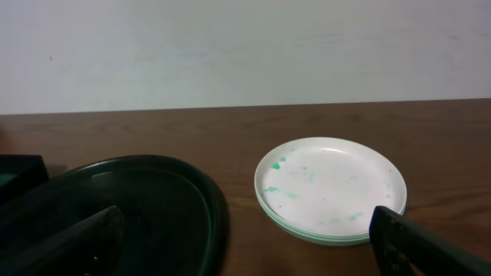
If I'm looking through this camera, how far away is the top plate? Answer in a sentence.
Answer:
I'd estimate 32.8 centimeters.
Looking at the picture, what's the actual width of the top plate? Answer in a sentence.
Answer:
I'd put it at 17.7 centimeters.
